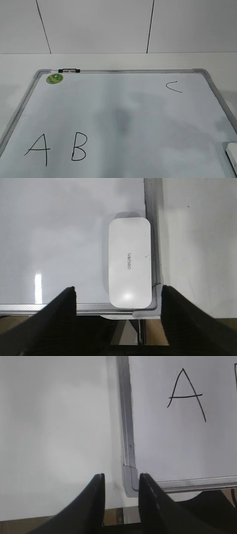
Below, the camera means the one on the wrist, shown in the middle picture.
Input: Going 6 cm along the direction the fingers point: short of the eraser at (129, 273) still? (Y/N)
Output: Y
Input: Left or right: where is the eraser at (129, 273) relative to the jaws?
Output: Right
